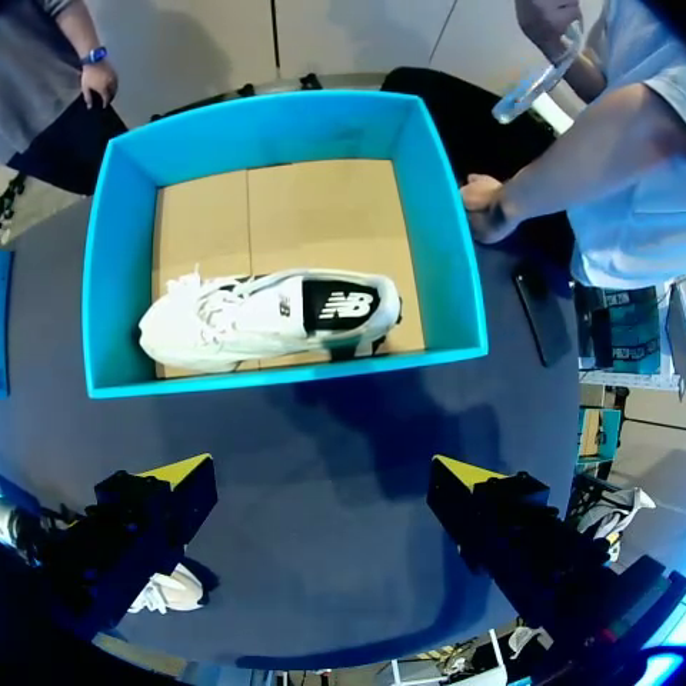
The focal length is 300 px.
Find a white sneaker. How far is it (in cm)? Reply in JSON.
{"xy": [275, 316], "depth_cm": 25.8}
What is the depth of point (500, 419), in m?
0.381
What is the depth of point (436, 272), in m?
0.310
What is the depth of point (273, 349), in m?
0.287
